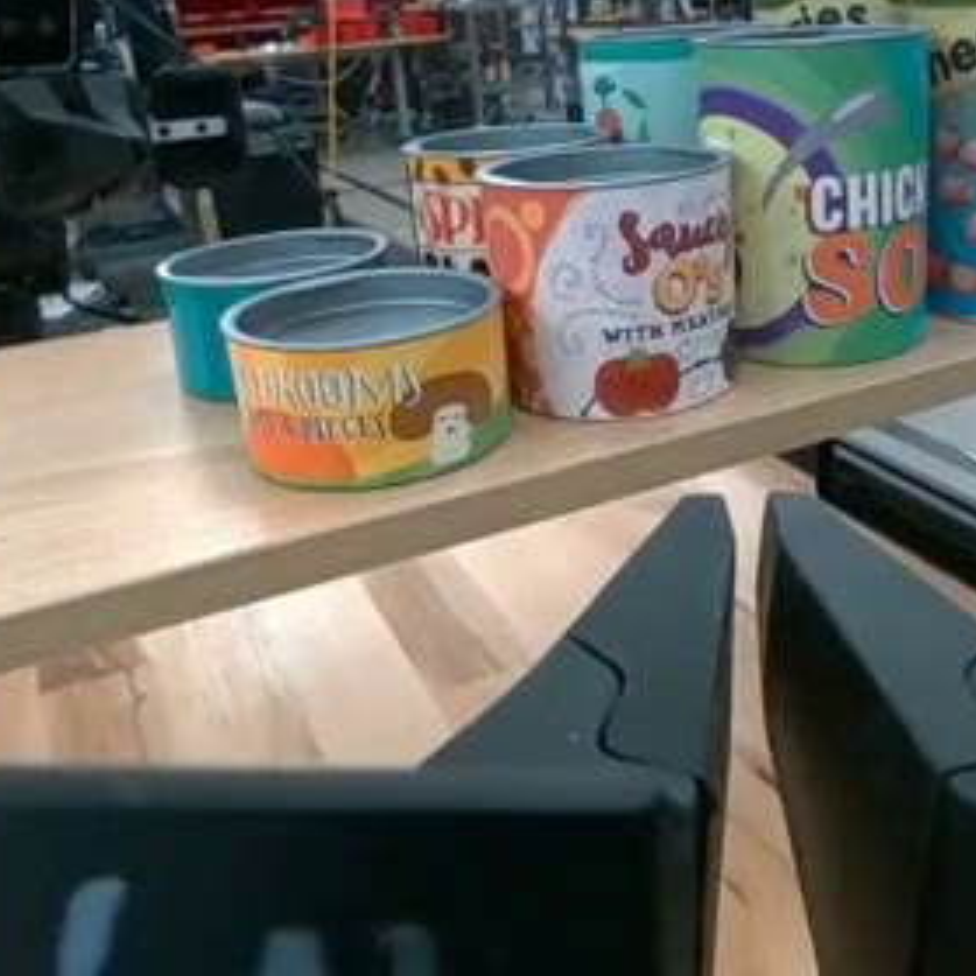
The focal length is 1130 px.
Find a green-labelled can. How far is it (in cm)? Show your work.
Location: (813, 89)
Opposite edges: (813, 29), (813, 362)
Size in the image = 362 − 29 = 333 px
Real size ≈ 8.7 cm
Depth = focal length × real size ÷ size in the image = 1130 × 8.7 ÷ 333 = 29.5 cm
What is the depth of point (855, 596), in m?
0.081
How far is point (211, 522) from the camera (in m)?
0.238
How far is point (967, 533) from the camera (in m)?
0.492
